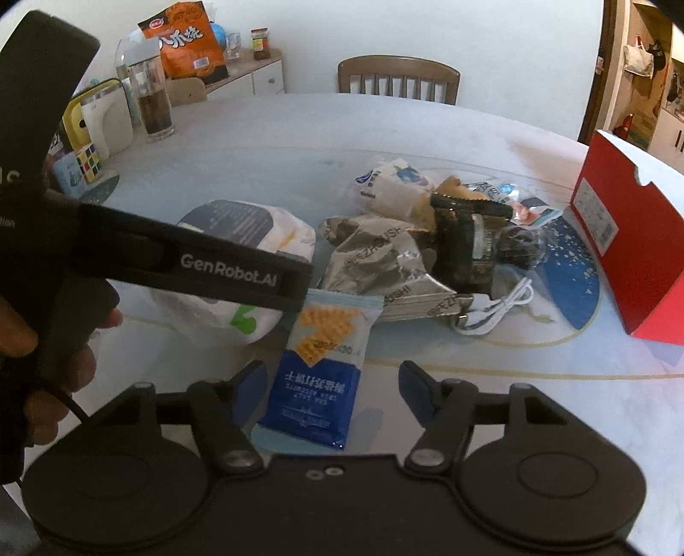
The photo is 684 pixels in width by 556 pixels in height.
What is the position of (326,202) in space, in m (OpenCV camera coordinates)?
(-0.008, -0.089, 0.311)

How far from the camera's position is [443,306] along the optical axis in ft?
0.617

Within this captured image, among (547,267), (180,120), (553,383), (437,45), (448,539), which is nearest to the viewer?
(448,539)

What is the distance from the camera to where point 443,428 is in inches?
2.66

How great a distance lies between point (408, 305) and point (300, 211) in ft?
0.530

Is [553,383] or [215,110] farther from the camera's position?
[215,110]

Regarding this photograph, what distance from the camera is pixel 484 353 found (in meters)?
0.191

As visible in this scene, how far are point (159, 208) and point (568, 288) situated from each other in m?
0.431

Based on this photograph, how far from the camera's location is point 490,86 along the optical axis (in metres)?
0.928

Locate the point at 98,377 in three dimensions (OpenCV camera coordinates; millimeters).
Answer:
(-169, 62, 176)

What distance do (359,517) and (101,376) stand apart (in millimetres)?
219

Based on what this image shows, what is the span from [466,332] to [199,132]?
0.533m

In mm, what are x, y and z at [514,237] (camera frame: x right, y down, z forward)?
(139, -42, 216)

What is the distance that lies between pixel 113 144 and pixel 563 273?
684 millimetres

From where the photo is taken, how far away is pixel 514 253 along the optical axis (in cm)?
21.9

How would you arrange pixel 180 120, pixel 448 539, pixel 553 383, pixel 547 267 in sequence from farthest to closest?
pixel 180 120
pixel 547 267
pixel 553 383
pixel 448 539

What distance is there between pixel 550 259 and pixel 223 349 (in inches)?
11.47

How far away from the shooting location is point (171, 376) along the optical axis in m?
0.180

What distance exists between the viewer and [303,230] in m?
0.190

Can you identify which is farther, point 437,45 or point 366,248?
point 437,45

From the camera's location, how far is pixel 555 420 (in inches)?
2.60

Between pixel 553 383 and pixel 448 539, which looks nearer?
pixel 448 539

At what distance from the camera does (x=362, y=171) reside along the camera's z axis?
358 millimetres
